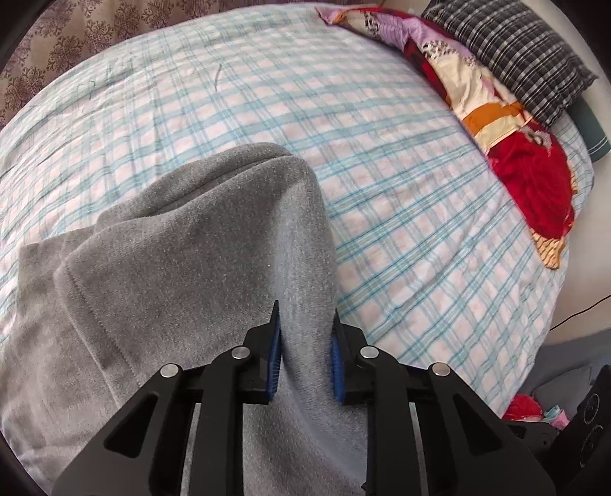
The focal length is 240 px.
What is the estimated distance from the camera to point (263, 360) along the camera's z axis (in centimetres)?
7.4

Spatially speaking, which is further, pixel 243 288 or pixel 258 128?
pixel 258 128

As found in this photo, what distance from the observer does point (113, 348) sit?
0.105m

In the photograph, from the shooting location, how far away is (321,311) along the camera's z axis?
9.8 centimetres

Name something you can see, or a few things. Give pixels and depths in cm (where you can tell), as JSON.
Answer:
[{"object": "plaid pillow", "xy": [507, 53]}, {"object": "grey pants", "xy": [183, 267], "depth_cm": 12.0}, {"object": "patterned quilt", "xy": [507, 129]}, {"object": "bed", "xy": [381, 172], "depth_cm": 21.2}]

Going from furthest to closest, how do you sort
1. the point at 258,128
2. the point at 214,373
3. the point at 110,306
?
the point at 258,128 > the point at 110,306 > the point at 214,373

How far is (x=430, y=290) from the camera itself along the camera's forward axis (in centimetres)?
18.2

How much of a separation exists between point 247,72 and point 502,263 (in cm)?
38.4

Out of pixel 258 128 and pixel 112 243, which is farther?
pixel 258 128

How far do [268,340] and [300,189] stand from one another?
0.267 feet

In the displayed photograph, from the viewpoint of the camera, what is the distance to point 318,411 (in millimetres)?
81

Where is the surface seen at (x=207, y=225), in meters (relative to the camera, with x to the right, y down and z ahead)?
(-0.051, -0.014, 0.120)

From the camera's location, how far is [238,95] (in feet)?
0.689

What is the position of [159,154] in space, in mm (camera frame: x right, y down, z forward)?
(-132, -89, 175)

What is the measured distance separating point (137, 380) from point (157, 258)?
8.3cm

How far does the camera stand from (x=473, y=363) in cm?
15.2

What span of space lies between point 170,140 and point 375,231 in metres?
0.208

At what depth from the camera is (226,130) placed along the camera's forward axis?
0.633 ft
